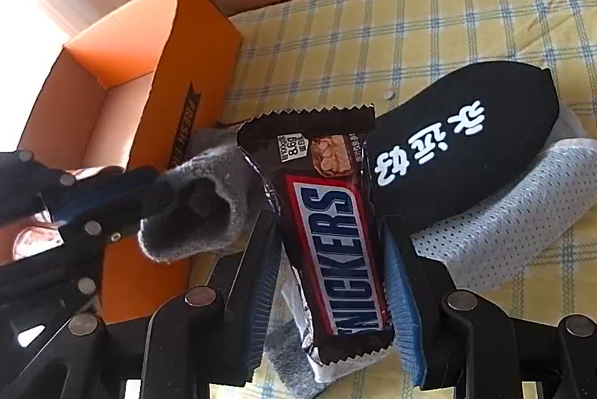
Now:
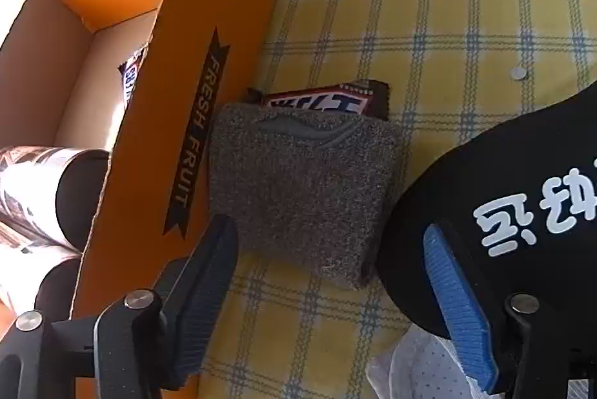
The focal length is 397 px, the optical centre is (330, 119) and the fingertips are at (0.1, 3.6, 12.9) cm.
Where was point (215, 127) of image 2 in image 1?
[193, 143]
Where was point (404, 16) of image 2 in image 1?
[317, 66]
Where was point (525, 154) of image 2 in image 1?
[368, 142]
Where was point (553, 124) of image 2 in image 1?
[388, 122]
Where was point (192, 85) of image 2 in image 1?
[175, 119]
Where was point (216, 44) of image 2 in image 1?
[192, 92]
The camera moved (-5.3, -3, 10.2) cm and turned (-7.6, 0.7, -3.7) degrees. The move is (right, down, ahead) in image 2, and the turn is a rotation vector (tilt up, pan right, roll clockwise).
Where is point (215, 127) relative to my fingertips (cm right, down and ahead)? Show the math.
Same point in image 1: (193, 143)
Lens distortion: small
Without the rotation = (193, 143) rotated by (7.6, -0.7, 3.7) degrees = (188, 81)
Parallax in y = 81 - 127 = -46 px
Pixels from centre = 81 - 119 = -38 px
Depth = (focal length * move down - pixels from centre * move ahead) / parallax = (397 * (-3) - (-38) * 10.2) / (-46) = (-1191 - (-387.6)) / (-46) = -803.4 / (-46) = 17.5 cm
Right of the camera ~ -5.2 cm
Down from the camera ~ 0.3 cm
From the fingertips = (right, down, depth) - fingertips = (-5.2, 0.3, 17.5) - (0.1, 3.6, 12.9) = (-5.3, -3.3, 4.6) cm
If I closed now, would that point be between the fingertips? no
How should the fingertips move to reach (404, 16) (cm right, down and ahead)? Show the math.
Same point in image 1: (317, 66)
Lens distortion: small
Without the rotation = (317, 66) rotated by (7.6, -0.7, 3.7) degrees = (317, 10)
Parallax in x = 317 - 404 = -87 px
Pixels from centre = 317 - 330 = -13 px
Depth = (focal length * move right - pixels from centre * move ahead) / parallax = (397 * (-5.3) - (-13) * 10.2) / (-87) = (-2104.1 - (-132.6)) / (-87) = -1971.5 / (-87) = 22.7 cm
Right of the camera ~ 4.4 cm
Down from the camera ~ -6.1 cm
From the fingertips = (right, down, depth) - fingertips = (4.4, -6.1, 22.7) - (0.1, 3.6, 12.9) = (4.3, -9.7, 9.8) cm
If I closed now, would that point be between the fingertips? no
